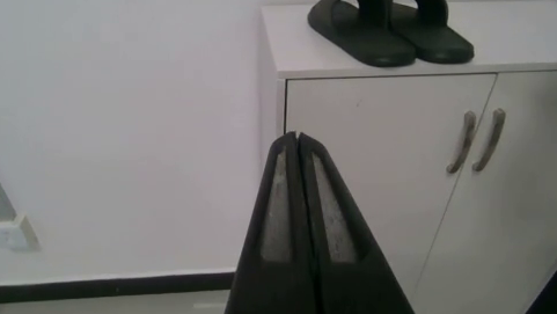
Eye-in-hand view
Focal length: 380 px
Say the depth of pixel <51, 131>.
69.7 cm
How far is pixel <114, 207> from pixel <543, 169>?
78.0 cm
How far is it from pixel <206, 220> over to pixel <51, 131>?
36.4 cm
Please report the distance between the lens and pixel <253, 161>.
78.1 cm
